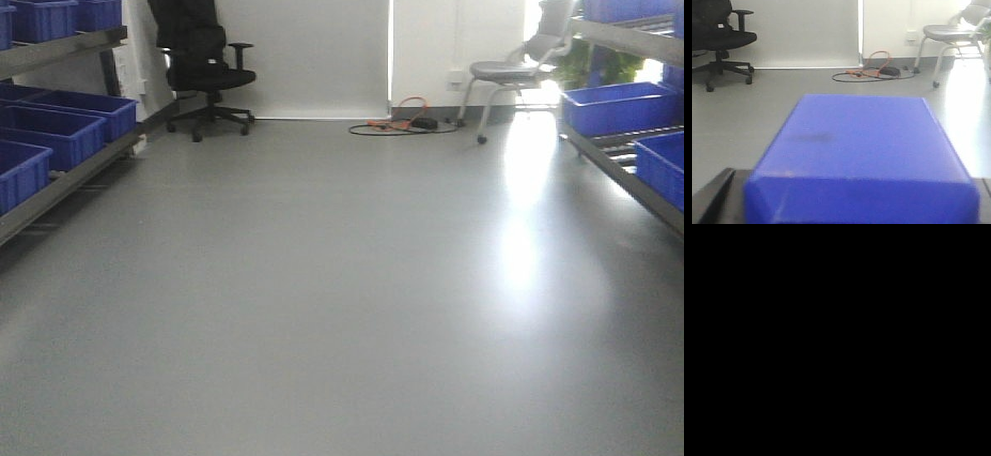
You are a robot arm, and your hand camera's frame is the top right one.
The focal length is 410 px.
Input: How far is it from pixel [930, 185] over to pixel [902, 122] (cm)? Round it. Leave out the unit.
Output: 3
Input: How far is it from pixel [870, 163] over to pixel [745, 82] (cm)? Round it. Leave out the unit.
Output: 333
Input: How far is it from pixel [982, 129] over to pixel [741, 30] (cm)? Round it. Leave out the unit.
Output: 193
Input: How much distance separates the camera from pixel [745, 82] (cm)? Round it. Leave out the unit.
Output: 332
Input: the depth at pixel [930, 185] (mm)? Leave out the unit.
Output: 75
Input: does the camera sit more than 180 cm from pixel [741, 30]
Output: yes
